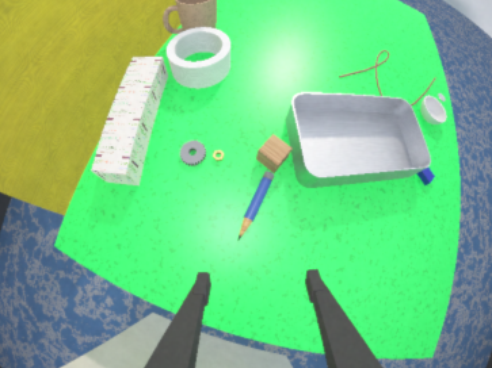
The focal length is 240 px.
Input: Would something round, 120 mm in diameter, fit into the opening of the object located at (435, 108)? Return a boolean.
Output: False
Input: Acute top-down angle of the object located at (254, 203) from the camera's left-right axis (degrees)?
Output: 65°
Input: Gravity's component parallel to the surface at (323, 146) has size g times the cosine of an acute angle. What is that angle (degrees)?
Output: 90°
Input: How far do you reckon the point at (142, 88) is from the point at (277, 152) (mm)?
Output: 203 mm
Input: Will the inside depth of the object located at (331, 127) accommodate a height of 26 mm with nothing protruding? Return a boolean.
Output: True
